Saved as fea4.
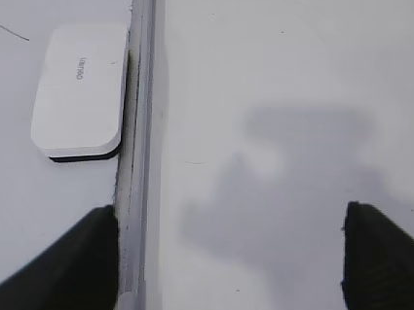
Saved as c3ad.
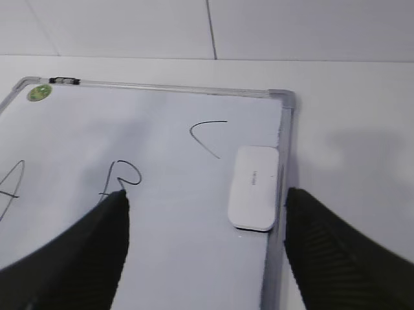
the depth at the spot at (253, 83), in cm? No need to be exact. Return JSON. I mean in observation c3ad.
{"answer_cm": 63}
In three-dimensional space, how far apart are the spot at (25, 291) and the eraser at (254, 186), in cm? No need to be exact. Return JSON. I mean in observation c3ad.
{"answer_cm": 38}
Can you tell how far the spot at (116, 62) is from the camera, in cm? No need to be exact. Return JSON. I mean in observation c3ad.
{"answer_cm": 74}
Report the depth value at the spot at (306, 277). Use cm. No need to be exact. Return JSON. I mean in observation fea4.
{"answer_cm": 31}
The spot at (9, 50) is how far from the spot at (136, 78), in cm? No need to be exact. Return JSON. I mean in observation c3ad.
{"answer_cm": 38}
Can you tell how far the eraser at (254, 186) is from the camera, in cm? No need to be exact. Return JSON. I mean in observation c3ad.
{"answer_cm": 43}
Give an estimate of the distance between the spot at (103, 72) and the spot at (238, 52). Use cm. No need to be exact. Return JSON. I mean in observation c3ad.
{"answer_cm": 31}
